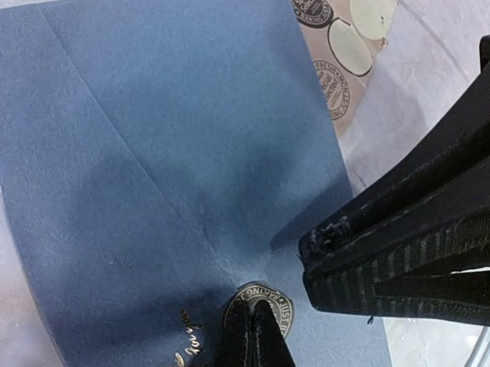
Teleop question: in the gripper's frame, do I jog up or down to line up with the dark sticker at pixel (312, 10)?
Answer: up
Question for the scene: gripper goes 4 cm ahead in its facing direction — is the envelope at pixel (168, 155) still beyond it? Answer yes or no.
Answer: no
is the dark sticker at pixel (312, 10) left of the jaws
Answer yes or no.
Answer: no
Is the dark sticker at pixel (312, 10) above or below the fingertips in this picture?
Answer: above
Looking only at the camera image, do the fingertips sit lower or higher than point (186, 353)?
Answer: higher
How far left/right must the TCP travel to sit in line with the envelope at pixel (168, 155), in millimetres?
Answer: left 23 mm
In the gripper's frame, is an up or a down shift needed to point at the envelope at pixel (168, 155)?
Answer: up
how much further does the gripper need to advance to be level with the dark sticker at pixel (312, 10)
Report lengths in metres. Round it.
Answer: approximately 0.09 m
